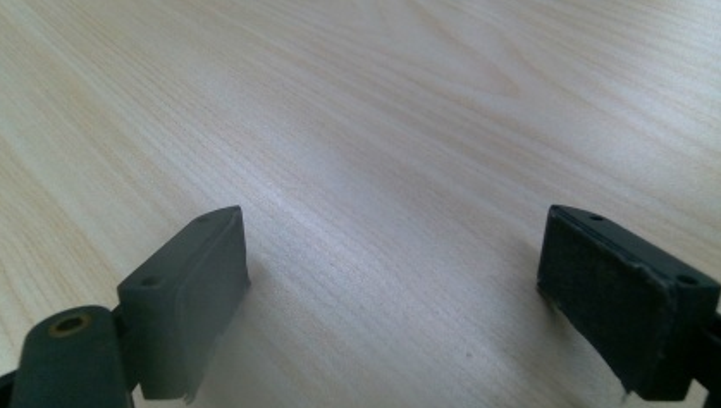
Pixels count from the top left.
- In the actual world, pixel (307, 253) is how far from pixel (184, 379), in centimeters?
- about 4.8 cm
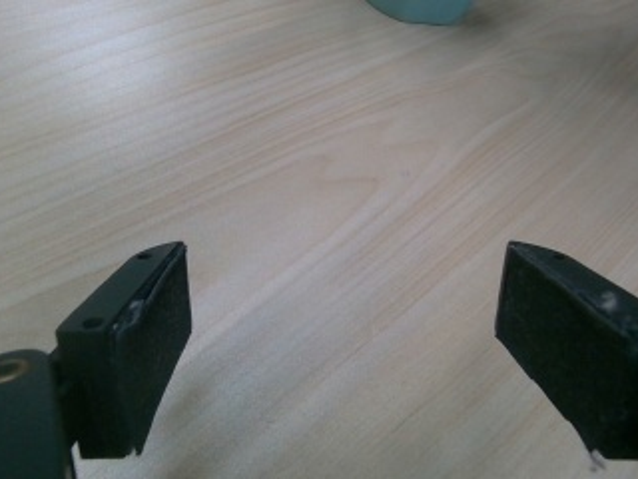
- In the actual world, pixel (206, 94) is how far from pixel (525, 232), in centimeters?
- about 14.9 cm
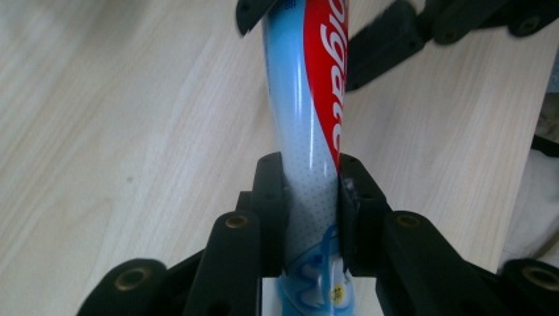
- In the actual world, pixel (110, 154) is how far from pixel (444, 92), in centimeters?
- about 21.5 cm
